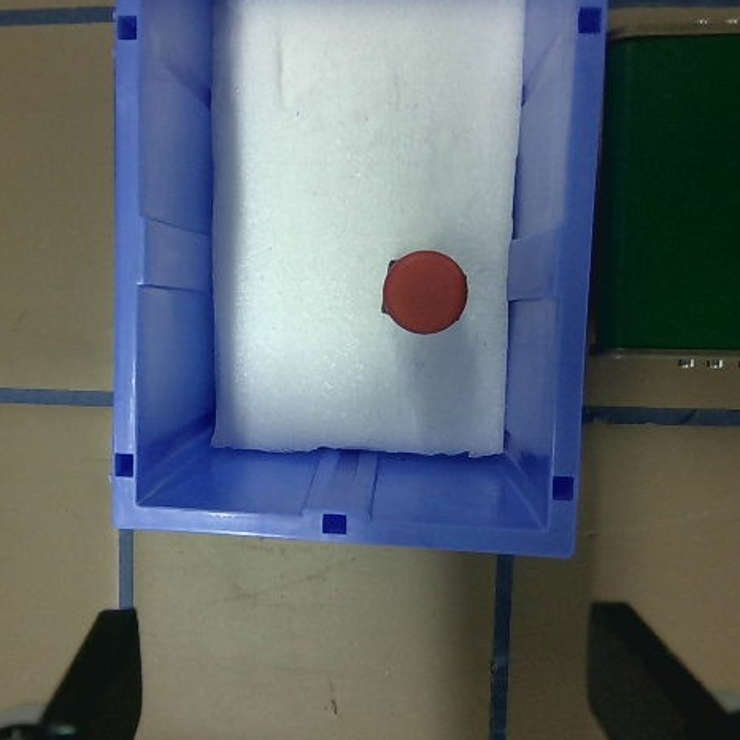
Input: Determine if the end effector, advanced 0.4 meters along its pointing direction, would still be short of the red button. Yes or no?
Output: no
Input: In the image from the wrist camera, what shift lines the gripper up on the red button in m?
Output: 0.043 meters to the right and 0.071 meters up
